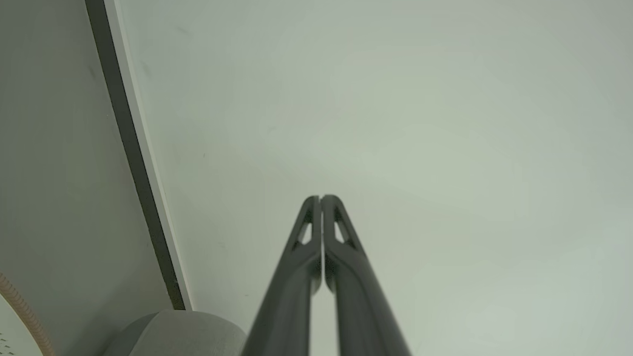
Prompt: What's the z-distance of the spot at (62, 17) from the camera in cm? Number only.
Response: 53.7

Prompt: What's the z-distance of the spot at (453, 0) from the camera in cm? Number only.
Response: 56.5

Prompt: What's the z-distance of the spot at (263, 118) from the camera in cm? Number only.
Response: 67.9

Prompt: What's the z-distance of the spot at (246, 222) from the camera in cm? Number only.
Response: 80.4

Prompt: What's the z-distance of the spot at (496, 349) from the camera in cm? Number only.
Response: 98.7

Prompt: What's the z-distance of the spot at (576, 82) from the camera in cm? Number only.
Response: 60.8

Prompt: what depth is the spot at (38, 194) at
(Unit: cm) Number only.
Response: 50.2

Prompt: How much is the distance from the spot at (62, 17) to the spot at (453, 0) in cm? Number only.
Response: 74.8

